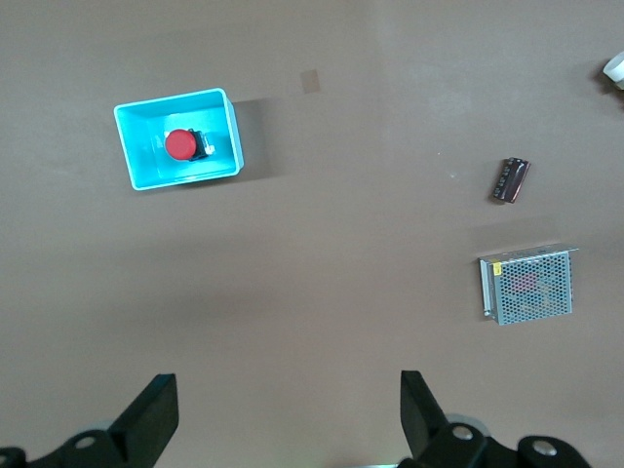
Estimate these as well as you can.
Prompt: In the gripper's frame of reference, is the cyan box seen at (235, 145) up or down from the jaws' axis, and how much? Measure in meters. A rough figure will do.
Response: up 0.15m

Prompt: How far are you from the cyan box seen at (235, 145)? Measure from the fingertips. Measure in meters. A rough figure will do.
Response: approx. 0.38m

